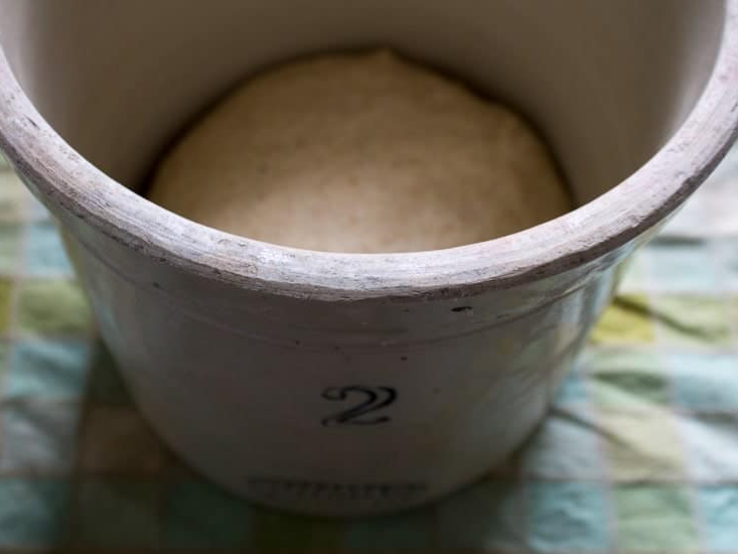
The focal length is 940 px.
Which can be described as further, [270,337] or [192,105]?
[192,105]

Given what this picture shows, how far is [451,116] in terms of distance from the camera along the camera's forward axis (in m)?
0.54

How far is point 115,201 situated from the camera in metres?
0.29

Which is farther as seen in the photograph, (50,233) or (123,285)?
(50,233)

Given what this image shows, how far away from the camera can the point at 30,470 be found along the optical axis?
1.70ft

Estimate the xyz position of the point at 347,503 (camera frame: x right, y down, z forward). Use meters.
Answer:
(-0.01, 0.12, 0.49)

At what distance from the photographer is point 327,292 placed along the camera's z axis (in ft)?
0.93

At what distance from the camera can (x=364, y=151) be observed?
526 millimetres

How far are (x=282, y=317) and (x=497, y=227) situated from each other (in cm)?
21

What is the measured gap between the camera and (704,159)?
31cm

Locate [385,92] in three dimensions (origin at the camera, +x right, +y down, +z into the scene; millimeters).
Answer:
(9, -107, 546)

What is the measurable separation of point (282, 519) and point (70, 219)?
258 millimetres

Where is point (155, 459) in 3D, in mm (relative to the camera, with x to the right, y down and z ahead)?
(-119, 102, 527)

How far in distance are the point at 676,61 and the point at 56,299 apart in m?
0.38

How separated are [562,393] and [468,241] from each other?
0.13 metres

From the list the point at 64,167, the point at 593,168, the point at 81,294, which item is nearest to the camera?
the point at 64,167

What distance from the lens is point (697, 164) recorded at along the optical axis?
31 centimetres

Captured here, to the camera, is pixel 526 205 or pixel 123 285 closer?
pixel 123 285

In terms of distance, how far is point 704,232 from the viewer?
0.60m

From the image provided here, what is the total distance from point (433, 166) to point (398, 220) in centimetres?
5

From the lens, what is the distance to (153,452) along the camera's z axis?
530 millimetres

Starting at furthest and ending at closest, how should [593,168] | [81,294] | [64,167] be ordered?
[81,294] > [593,168] > [64,167]

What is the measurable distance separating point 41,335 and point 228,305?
0.98 ft
